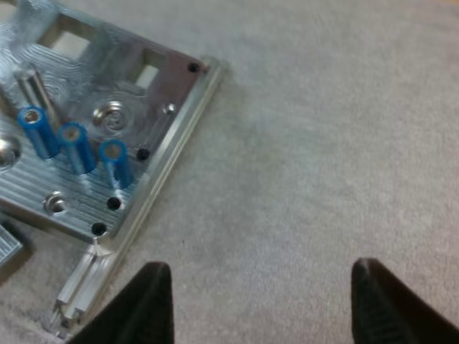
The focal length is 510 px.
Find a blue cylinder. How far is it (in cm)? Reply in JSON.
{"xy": [32, 117], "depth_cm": 36.5}
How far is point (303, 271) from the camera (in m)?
0.429
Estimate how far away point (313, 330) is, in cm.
40.7
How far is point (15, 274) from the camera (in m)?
0.408
